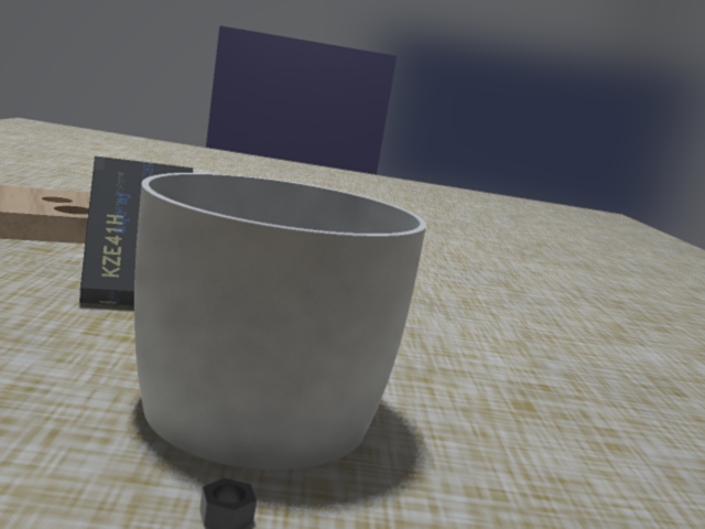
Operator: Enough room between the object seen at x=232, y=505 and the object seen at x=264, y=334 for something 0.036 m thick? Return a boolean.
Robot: false
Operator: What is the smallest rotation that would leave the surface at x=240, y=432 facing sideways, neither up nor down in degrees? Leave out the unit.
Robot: 10
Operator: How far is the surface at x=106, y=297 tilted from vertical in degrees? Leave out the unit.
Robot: 36
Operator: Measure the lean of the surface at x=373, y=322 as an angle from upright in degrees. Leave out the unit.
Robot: 2
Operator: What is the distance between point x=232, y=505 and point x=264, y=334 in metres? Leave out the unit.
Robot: 0.055
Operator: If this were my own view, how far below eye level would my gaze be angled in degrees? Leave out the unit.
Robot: 13
